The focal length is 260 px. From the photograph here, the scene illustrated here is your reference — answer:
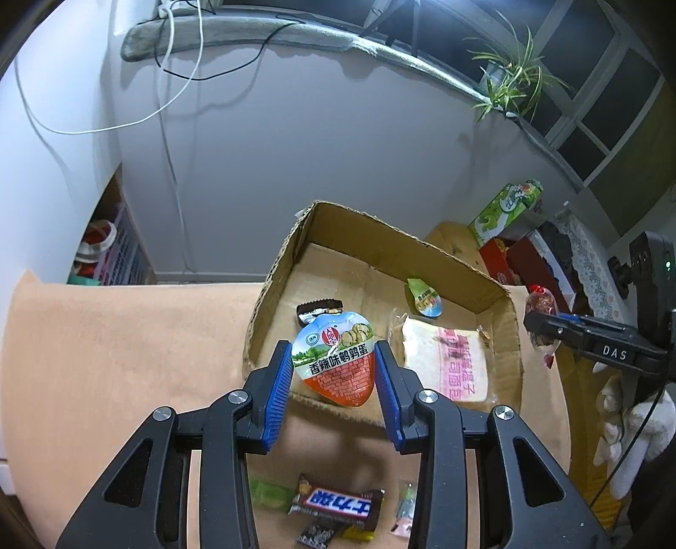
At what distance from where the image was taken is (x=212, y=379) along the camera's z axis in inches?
7.22

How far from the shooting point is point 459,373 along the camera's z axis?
209 millimetres

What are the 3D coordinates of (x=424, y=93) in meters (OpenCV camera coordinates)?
(0.193, -0.396, 0.421)

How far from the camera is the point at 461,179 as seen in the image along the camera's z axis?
66.0cm

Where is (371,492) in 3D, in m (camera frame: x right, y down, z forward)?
(0.033, 0.182, 0.166)

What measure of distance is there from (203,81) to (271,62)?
0.13m

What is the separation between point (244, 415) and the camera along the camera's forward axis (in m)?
0.07

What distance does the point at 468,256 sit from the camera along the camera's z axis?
784mm

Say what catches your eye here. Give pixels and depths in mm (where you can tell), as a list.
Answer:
- cardboard box (271,296)
- chocolate bar (338,503): 144 mm
- small round cup (425,296): 264 mm
- desk (106,338)
- flat bread packet (444,363): 212 mm
- heart-shaped egg pouch (336,359): 107 mm

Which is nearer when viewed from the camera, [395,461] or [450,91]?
[395,461]

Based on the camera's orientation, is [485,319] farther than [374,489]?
Yes

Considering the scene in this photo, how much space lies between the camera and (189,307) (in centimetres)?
20.5

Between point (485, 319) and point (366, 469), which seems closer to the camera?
point (366, 469)

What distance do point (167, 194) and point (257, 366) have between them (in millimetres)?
579

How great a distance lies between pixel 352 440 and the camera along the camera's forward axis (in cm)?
19.4

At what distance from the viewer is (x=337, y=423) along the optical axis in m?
0.20

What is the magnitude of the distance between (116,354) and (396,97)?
1.998 feet

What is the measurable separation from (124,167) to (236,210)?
337 millimetres
